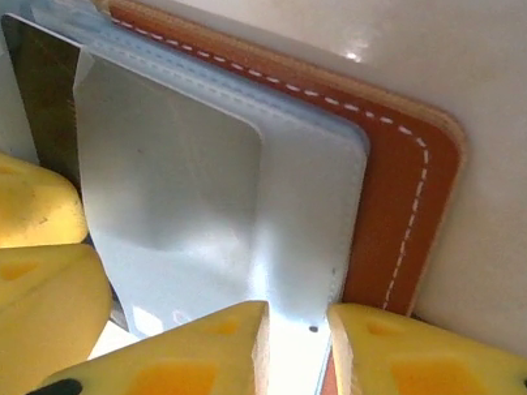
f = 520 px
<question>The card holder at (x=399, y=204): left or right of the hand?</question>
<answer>right</answer>
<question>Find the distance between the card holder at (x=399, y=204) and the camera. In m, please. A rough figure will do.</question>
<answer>0.07 metres</answer>
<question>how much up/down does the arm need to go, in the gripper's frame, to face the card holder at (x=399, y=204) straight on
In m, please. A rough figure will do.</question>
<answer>0.03 metres up</answer>
